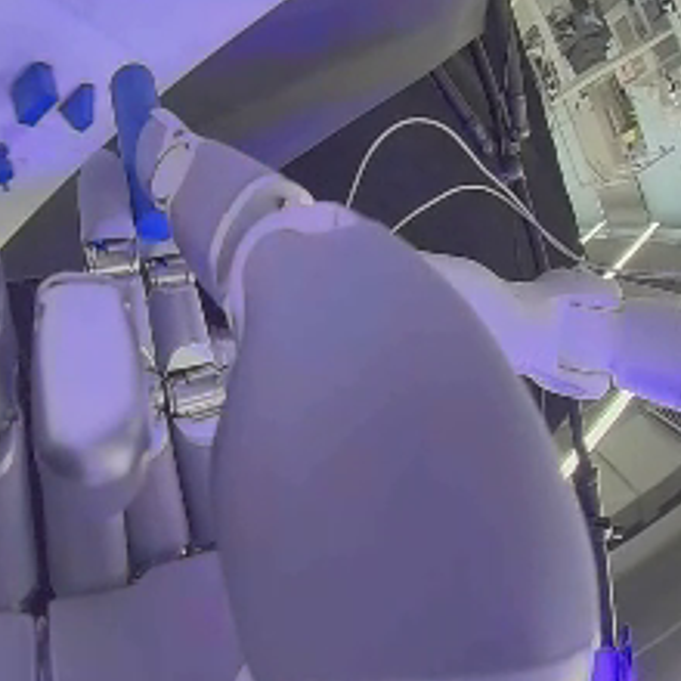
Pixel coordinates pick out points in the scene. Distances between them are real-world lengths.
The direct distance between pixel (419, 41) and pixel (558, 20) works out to 3304 mm.
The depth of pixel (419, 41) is 472 mm.
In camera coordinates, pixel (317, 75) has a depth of 401 mm.
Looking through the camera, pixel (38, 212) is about 294 mm away.
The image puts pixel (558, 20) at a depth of 2744 mm.
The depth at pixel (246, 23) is 244 mm.
